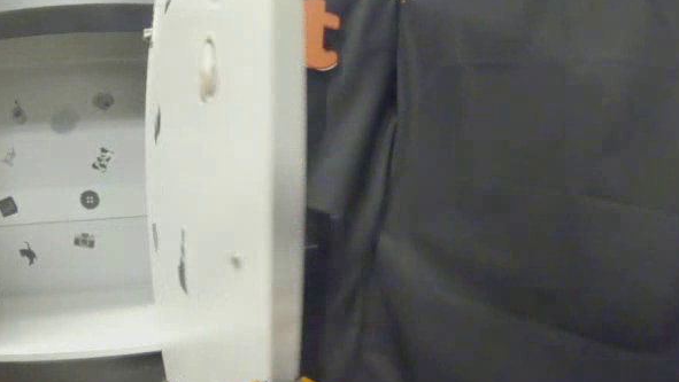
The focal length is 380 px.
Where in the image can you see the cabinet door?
[225,154]

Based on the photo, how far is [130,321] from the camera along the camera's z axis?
495 mm

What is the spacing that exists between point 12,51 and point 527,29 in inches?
43.75

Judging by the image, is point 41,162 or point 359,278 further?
point 359,278

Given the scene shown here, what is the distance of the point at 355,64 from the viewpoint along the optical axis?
3.272 ft

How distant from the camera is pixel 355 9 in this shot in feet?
3.220

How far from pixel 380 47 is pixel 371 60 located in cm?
6.0

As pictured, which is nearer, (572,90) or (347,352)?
(572,90)

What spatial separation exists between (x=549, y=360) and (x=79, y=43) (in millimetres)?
1233

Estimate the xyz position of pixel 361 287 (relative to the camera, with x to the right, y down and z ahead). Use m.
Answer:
(0.070, 0.323, 1.078)

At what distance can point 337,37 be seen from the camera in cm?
97.5

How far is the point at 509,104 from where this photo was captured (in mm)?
783

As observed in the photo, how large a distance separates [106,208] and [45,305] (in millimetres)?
250

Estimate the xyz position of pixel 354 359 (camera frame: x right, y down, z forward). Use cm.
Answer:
(6.4, 61.4, 109.7)

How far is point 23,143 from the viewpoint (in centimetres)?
53.3

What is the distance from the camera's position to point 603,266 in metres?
0.588

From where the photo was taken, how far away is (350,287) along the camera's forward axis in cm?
106.1

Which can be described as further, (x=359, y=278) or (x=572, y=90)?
(x=359, y=278)
